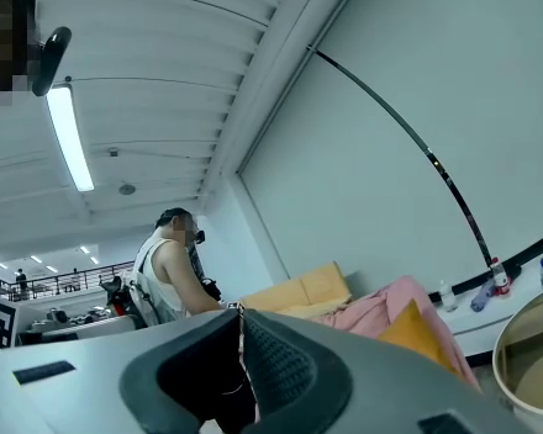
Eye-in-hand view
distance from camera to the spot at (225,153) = 2.33 meters
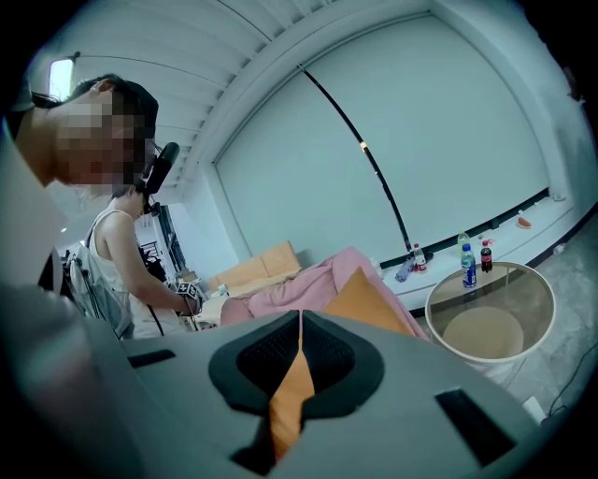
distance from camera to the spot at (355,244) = 1.20 meters
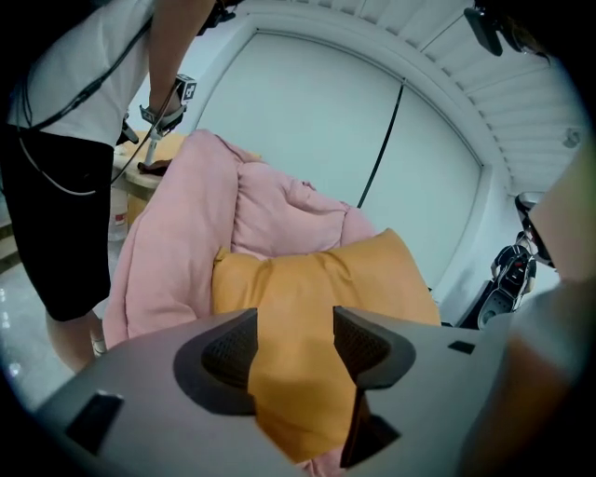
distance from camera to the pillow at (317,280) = 0.21 meters
